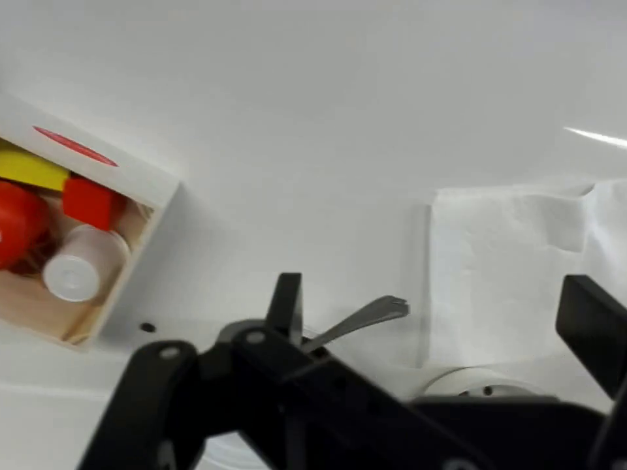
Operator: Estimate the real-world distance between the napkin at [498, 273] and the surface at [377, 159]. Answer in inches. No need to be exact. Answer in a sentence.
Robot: Measured in 3D, the distance from the napkin at [498, 273] to the surface at [377, 159] is 6 in.
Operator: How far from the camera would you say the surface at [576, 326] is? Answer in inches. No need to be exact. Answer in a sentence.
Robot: The estimated depth of the surface at [576, 326] from the camera is 6 in.
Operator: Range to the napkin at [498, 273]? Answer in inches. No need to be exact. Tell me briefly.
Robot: The napkin at [498, 273] sits 17 in from the camera.
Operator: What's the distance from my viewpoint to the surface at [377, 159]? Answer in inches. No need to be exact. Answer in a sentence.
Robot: Looking through the camera, the surface at [377, 159] is about 15 in away.
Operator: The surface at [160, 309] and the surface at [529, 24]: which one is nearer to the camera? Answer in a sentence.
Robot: Between the surface at [529, 24] and the surface at [160, 309], the nearer to the camera turns out to be the surface at [529, 24].
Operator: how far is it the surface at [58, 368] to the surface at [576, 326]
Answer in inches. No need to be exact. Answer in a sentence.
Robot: A straight line from the surface at [58, 368] to the surface at [576, 326] would be 17 in long.
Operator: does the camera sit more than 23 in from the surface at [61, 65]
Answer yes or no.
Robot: no
